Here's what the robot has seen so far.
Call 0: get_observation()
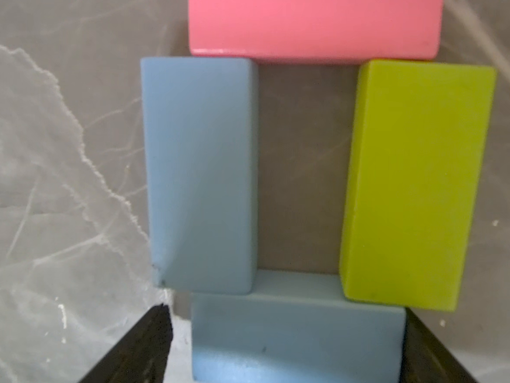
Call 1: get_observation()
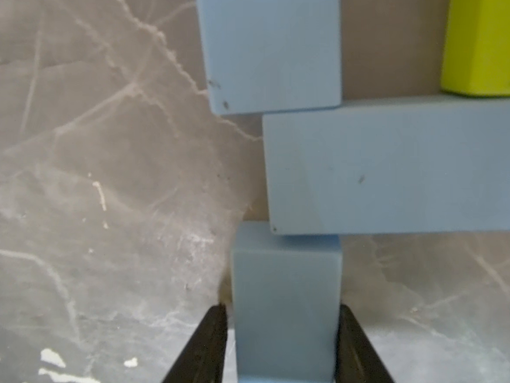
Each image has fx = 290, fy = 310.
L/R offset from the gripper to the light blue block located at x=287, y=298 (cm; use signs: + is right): 0.4
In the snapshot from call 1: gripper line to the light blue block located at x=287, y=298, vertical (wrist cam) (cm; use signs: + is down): -2.3
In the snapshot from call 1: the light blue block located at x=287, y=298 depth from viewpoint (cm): 7.6
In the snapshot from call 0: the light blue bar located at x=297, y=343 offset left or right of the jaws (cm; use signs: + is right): 0.7
